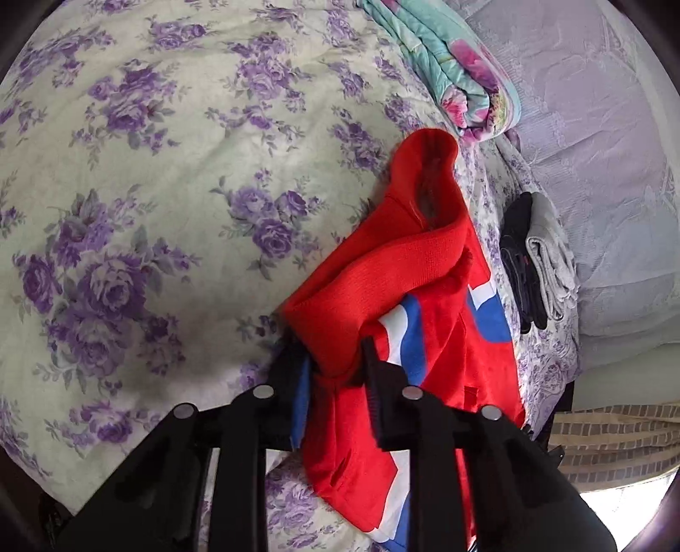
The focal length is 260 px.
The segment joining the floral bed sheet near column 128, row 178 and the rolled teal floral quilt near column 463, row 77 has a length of 420 millimeters.
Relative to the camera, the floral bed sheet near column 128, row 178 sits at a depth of 75 millimeters.
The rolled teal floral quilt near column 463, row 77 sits 264 millimeters from the camera.
